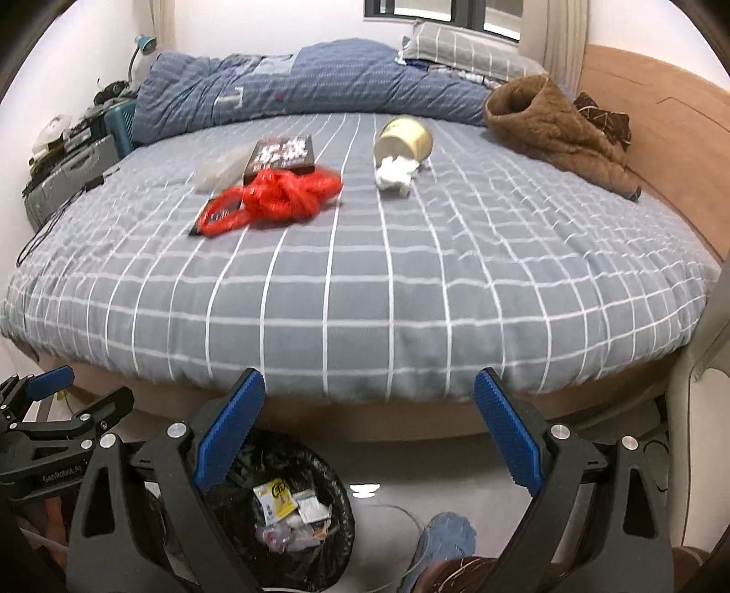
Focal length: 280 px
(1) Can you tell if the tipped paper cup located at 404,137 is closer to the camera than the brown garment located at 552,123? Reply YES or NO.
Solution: YES
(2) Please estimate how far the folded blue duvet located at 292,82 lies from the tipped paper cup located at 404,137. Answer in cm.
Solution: 70.6
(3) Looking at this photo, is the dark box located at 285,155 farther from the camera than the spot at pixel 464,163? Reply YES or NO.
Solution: NO
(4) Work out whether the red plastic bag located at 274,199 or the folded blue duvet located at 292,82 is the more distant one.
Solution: folded blue duvet
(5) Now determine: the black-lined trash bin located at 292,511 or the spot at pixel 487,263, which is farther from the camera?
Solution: black-lined trash bin located at 292,511
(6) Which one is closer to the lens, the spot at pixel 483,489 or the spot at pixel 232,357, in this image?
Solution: spot at pixel 232,357
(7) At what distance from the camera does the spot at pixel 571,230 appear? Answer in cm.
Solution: 30.3
